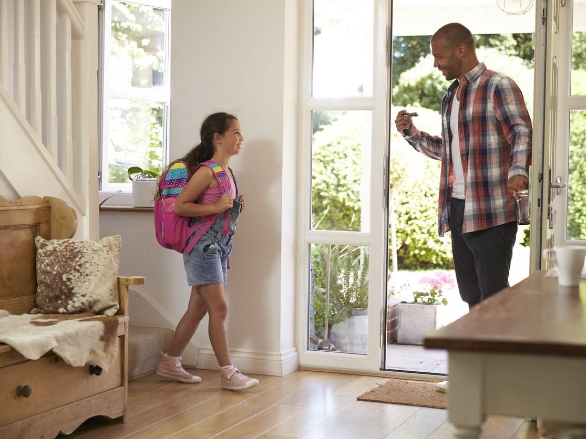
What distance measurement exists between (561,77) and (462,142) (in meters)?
0.87

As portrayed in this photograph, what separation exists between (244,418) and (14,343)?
3.46 ft

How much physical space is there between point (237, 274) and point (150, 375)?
0.70 metres

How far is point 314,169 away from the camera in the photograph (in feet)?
13.1

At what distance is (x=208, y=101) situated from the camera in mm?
3976

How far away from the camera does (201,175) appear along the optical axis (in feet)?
11.3

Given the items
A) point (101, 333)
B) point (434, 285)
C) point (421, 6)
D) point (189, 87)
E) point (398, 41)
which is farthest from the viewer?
point (398, 41)

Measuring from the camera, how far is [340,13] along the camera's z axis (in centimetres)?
393

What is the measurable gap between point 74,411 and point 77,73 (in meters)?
1.74

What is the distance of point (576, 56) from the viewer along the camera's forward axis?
3722 millimetres

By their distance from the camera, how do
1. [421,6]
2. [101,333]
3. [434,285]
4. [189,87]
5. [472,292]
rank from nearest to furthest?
[101,333] < [472,292] < [189,87] < [434,285] < [421,6]

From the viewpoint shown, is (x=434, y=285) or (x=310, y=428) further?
(x=434, y=285)

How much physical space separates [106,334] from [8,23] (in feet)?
7.88

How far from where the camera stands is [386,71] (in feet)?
12.6

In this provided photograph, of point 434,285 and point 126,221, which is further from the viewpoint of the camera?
point 434,285

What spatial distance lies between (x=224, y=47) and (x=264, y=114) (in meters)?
0.43

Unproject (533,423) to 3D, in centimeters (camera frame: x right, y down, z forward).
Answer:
(100, 85, 305)

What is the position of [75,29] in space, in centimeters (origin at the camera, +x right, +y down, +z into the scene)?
(-107, -94, 363)

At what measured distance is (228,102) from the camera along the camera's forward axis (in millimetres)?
3945

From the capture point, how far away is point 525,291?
162 centimetres

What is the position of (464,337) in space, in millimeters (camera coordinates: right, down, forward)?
(263, 181, 1125)

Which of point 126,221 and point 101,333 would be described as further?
point 126,221

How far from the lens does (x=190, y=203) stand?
344 centimetres
